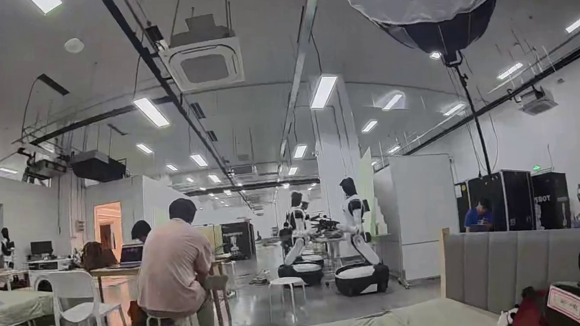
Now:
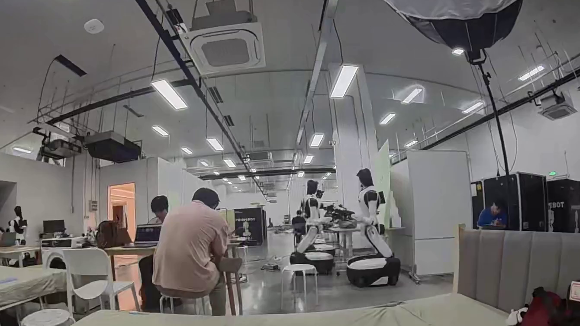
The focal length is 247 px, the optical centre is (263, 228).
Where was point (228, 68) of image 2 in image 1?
[208, 83]
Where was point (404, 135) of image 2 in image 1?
[386, 142]
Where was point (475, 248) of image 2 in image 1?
[460, 252]
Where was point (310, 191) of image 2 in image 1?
[294, 203]
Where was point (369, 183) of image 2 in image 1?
[353, 192]
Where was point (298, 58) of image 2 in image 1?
[277, 71]
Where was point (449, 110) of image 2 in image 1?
[430, 114]
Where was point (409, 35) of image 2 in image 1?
[385, 42]
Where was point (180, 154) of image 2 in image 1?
[165, 171]
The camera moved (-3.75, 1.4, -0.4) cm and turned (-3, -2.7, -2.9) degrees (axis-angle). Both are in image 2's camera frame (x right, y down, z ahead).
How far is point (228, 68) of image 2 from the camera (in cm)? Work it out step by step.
Same point in image 1: (208, 83)
Lens distortion: too large to triangulate
Depth by eye: about 314.0 cm
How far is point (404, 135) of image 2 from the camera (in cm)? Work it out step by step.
Same point in image 1: (386, 142)
Lens distortion: too large to triangulate
Depth by eye: about 746.7 cm
